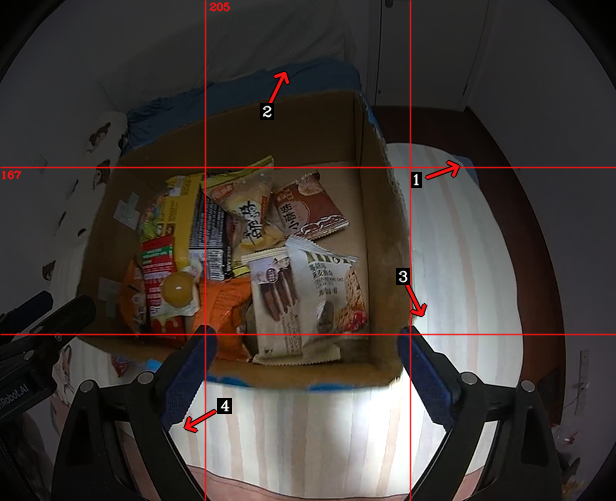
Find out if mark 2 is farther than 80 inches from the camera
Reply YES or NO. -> NO
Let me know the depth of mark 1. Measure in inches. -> 11.0 inches
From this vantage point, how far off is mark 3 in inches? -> 8.4 inches
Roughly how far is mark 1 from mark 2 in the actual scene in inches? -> 43.8 inches
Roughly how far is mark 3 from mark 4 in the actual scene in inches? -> 12.0 inches
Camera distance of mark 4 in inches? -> 8.4 inches
